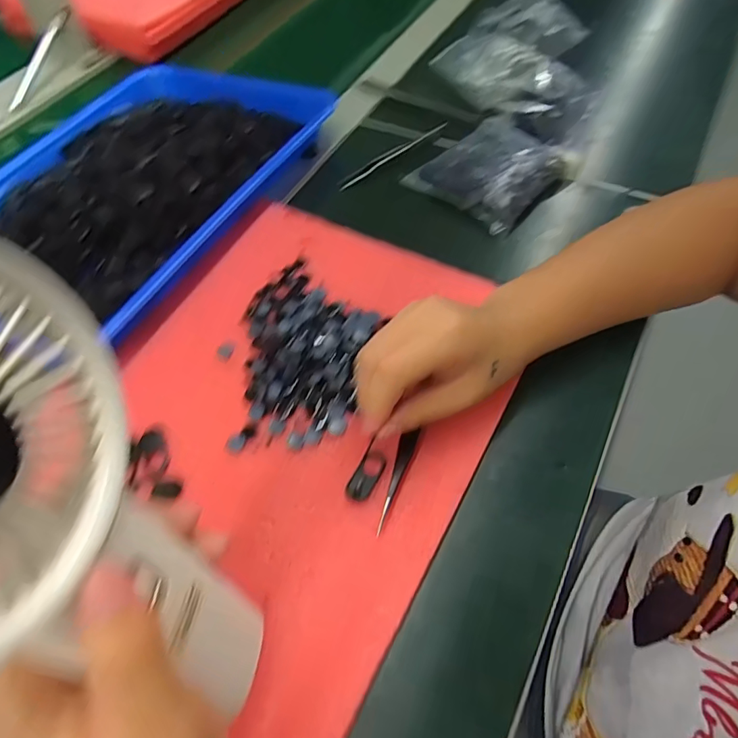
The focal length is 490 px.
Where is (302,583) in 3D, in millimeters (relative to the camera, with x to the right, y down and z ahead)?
(-34, 109, 250)

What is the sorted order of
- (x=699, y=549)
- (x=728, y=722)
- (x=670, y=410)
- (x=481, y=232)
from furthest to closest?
(x=670, y=410), (x=481, y=232), (x=699, y=549), (x=728, y=722)

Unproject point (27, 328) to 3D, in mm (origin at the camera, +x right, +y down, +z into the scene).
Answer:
(-83, -10, 120)

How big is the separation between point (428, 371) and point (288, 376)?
10.8 cm

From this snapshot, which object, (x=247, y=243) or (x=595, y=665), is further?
(x=247, y=243)

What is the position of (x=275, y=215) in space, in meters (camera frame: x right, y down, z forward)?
(-0.078, -0.127, 0.407)

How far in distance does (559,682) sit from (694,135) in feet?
3.346

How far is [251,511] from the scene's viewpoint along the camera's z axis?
0.274 m

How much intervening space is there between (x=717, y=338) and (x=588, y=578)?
252 millimetres

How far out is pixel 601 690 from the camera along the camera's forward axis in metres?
0.285

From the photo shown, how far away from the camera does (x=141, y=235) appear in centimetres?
38.4

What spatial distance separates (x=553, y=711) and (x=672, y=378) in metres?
0.325

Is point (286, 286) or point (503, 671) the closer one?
point (503, 671)

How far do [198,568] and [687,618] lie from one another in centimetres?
25.2

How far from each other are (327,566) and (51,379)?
173 mm

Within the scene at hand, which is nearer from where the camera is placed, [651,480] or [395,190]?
[395,190]

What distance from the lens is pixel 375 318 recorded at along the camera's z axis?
1.108 feet

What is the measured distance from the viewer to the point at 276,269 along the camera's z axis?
1.211 feet

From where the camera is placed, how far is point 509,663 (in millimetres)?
239

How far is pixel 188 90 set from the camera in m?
0.506

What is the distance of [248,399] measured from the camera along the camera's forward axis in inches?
12.16

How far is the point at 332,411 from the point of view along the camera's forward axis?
300mm

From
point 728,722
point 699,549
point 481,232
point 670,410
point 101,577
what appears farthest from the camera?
point 670,410
